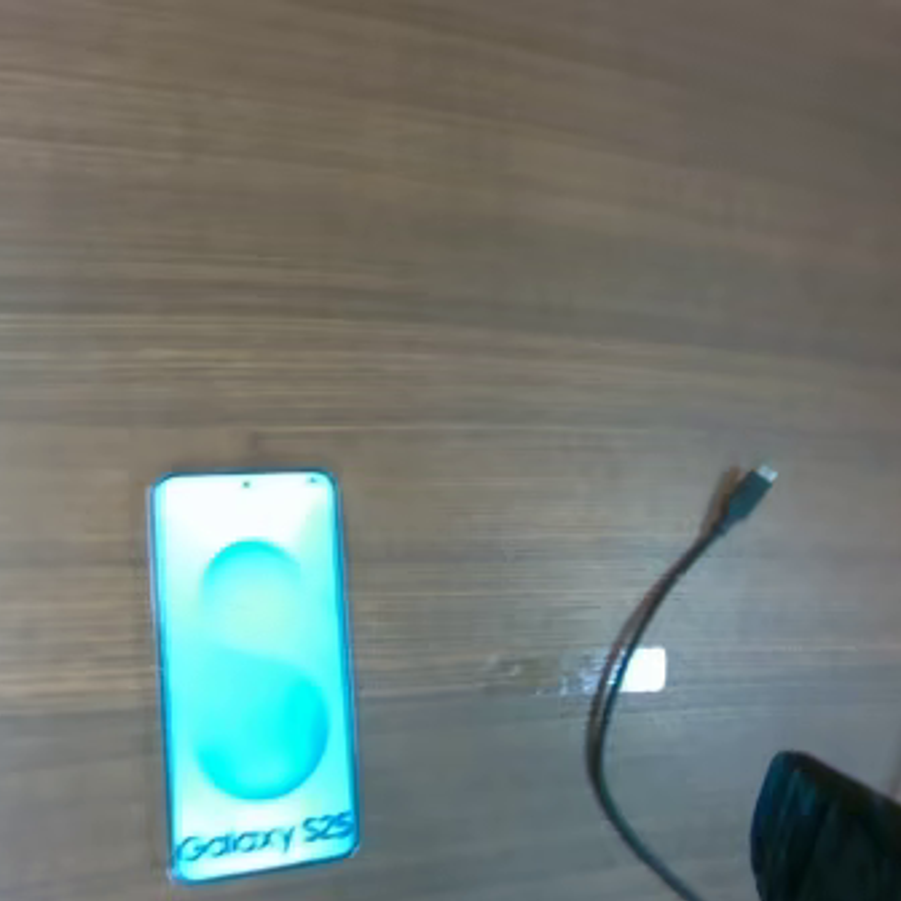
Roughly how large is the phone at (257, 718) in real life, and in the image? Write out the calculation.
Real span ≈ 14.3 cm
Opposite edges: (242, 473), (267, 869)
Span in pixels = √((267 − 242)² + (869 − 473)²) = 397 px
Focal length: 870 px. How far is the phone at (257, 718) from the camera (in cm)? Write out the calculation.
Depth = focal length × real span / span in pixels = 870 × 14.3 / 397 = 31.3 cm
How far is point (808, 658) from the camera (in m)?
0.41
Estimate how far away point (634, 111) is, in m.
0.42
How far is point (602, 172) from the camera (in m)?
0.41
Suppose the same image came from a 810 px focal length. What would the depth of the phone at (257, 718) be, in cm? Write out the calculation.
Depth = focal length × real span / span in pixels = 810 × 14.3 / 397 = 29.2 cm
